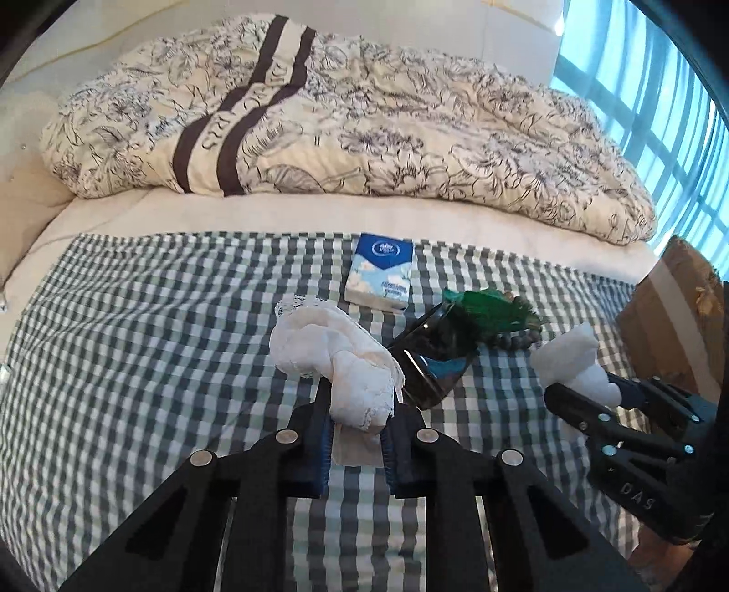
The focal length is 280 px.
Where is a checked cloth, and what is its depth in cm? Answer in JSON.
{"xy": [137, 354], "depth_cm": 18.7}
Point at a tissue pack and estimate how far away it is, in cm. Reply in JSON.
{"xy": [378, 282], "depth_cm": 22.8}
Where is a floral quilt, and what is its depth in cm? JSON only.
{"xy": [249, 103], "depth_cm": 40.8}
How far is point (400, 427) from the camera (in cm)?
8.4
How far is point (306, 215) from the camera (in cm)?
32.6
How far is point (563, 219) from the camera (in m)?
0.347
